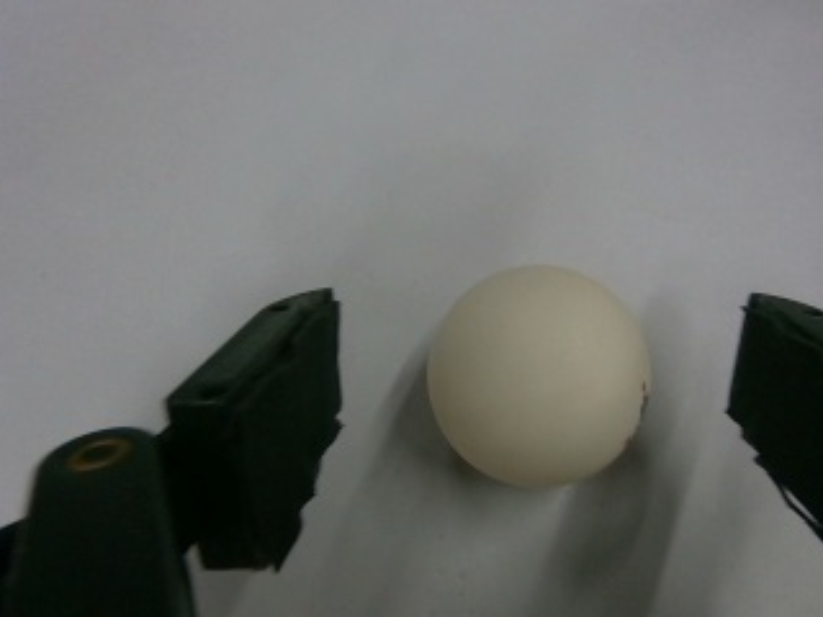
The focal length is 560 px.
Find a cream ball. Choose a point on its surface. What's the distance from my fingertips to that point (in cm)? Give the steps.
Where the fingertips would meet: pixel (536, 341), depth ≈ 11.2 cm
Cream ball: pixel (538, 376), depth ≈ 8.5 cm
Forward = object depth - fingertip depth = 8.5 - 11.2 = -2.7 cm
Right of the fingertips ≈ -0.2 cm
Down from the fingertips ≈ 0.4 cm
Total distance = sqrt(forward^2 + right^2 + down^2) = sqrt((-2.7)^2 + (-0.2)^2 + 0.4^2) = 2.7 cm
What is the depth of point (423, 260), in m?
0.135
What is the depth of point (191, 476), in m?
0.061
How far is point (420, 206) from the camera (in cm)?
14.1
